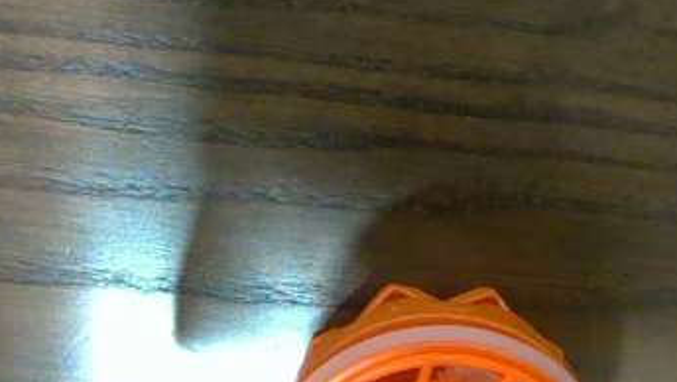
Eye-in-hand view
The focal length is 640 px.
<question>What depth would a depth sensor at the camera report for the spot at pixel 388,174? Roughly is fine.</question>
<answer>around 106 millimetres</answer>
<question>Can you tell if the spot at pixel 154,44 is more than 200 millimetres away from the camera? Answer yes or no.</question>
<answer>no</answer>
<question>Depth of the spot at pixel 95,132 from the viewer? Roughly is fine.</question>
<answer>around 110 millimetres</answer>
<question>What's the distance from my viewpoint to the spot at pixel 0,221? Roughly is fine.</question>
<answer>around 115 millimetres</answer>
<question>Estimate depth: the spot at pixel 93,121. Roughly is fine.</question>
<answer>around 109 millimetres</answer>
